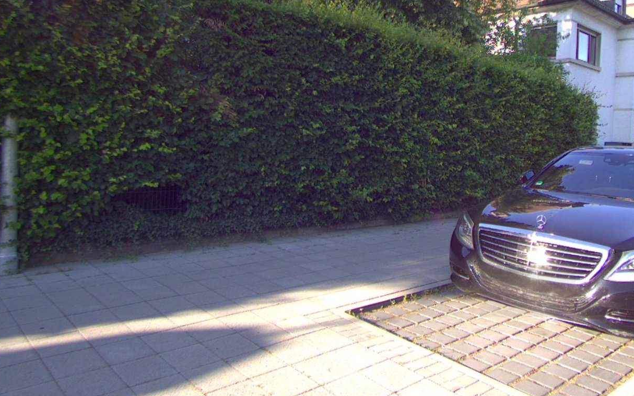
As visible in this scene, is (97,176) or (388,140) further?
(388,140)

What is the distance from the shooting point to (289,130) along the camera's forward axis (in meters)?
6.62

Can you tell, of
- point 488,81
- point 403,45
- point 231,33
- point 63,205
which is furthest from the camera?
point 488,81

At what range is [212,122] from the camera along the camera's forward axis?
6089 mm

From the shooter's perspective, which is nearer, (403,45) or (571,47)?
(403,45)

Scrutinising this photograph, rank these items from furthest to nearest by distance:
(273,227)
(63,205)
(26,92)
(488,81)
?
1. (488,81)
2. (273,227)
3. (63,205)
4. (26,92)

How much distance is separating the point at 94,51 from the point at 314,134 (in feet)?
9.61

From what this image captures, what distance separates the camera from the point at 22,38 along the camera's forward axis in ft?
15.1

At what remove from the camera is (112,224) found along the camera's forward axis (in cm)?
550

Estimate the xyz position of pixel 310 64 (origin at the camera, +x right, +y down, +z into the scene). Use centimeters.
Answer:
(-8, -167, 662)

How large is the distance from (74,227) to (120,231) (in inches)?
19.0

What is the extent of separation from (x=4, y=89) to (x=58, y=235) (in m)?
1.46

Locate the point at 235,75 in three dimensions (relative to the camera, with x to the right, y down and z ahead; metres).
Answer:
(-0.97, -1.40, 6.05)

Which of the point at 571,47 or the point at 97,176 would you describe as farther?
the point at 571,47

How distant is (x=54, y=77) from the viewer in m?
4.81

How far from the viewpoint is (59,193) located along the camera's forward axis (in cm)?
483

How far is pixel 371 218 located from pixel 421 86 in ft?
7.06

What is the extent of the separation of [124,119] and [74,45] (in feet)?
2.70

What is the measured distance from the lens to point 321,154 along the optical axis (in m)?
7.09

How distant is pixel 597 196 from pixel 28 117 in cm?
535

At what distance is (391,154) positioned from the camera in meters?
7.82

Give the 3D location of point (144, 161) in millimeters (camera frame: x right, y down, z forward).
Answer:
(-1800, -370, 5418)

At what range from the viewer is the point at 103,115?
16.7 ft
